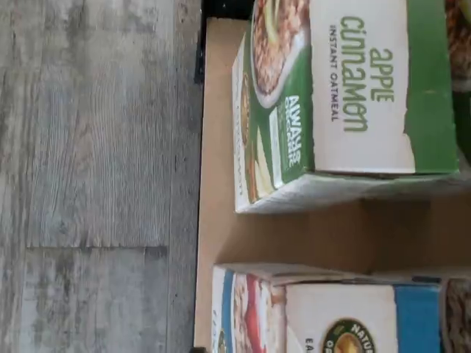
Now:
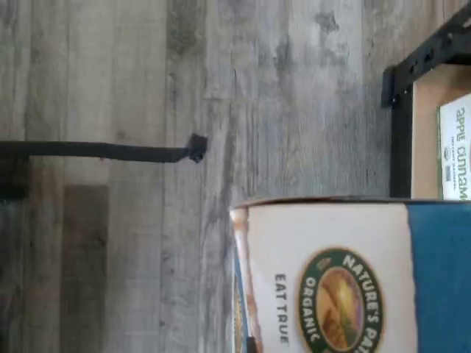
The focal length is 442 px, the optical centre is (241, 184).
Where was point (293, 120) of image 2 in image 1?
[85, 94]
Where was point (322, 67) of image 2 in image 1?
[125, 33]
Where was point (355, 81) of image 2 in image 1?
[164, 51]
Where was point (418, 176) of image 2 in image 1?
[208, 149]
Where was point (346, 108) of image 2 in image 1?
[153, 81]
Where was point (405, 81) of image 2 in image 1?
[198, 38]
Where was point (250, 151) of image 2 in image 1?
[27, 129]
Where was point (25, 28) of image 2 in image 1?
out of view
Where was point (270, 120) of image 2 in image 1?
[55, 93]
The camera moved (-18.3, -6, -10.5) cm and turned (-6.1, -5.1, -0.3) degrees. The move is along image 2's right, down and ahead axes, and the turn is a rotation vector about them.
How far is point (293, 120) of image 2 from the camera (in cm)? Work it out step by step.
Match in image 1: (85, 94)
Lens distortion: small
Without the rotation = (85, 94) rotated by (6.1, 5.1, 0.3) degrees = (125, 46)
Parallax in x = 125 - 293 = -168 px
Pixels from centre = 125 - 241 = -116 px
Depth = (focal length × move right - pixels from centre × move ahead) / parallax = (442 × (-18.3) - (-116) × (-10.5)) / (-168) = (-8088.6 - 1218) / (-168) = -9306.6 / (-168) = 55.4 cm
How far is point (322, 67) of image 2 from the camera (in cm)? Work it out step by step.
Match in image 1: (125, 33)
Lens distortion: small
Without the rotation = (125, 33) rotated by (6.1, 5.1, 0.3) degrees = (163, -19)
Parallax in x = 163 - 322 = -159 px
Pixels from centre = 163 - 241 = -78 px
Depth = (focal length × move right - pixels from centre × move ahead) / parallax = (442 × (-18.3) - (-78) × (-10.5)) / (-159) = (-8088.6 - 819) / (-159) = -8907.6 / (-159) = 56.0 cm
